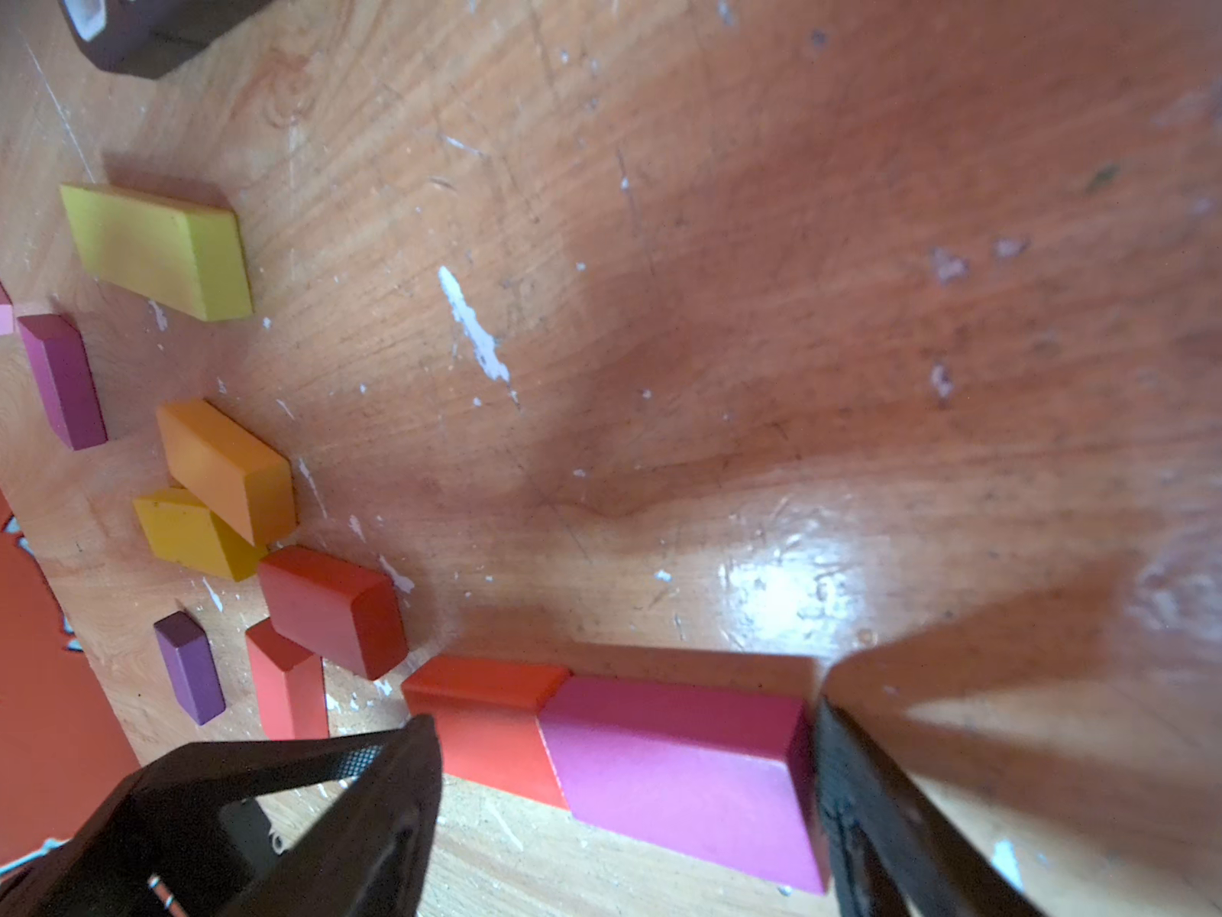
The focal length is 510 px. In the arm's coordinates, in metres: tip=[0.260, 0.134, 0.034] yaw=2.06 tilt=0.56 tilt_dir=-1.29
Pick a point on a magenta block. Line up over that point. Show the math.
Magenta block: pixel (683, 773)
Spot straight below the gripper: (662, 698)
Gap right in the image ≈ 0.008 m
Gap up in the image ≈ -0.009 m
Image right, in the arm's axes = (cos(yaw), sin(yaw)) = (cos(2.06), sin(2.06)) = (-0.470, 0.883)
Image up, in the arm's axes = (-sin(yaw), cos(yaw)) = (-0.883, -0.470)
Move = gap right * image right + gap up * image up = 0.008 * (-0.470, 0.883) + (-0.009) * (-0.883, -0.470) = (0.004, 0.011) m
New position = tip + move = (0.260, 0.134) + (0.004, 0.011) = (0.264, 0.145) m
Length of the move = sqrt(0.004^2 + 0.011^2) = 0.012 m
Lined up before moving (within 0.02 m)? 0.012 < 0.02, so yes
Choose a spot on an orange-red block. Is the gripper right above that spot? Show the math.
Orange-red block: pixel (489, 727)
Spot straight below the gripper: (662, 698)
Gap right in the image ≈ -0.045 m
Gap up in the image ≈ -0.026 m
Image right, in the arm's axes = (cos(yaw), sin(yaw)) = (cos(2.06), sin(2.06)) = (-0.470, 0.883)
Image up, in the arm's axes = (-sin(yaw), cos(yaw)) = (-0.883, -0.470)
Move = gap right * image right + gap up * image up = -0.045 * (-0.470, 0.883) + (-0.026) * (-0.883, -0.470) = (0.044, -0.028) m
New position = tip + move = (0.260, 0.134) + (0.044, -0.028) = (0.304, 0.106) m
Length of the move = sqrt(0.044^2 + (-0.028)^2) = 0.052 m
Lined up (within 0.02 m)? 0.052 >= 0.02, so no
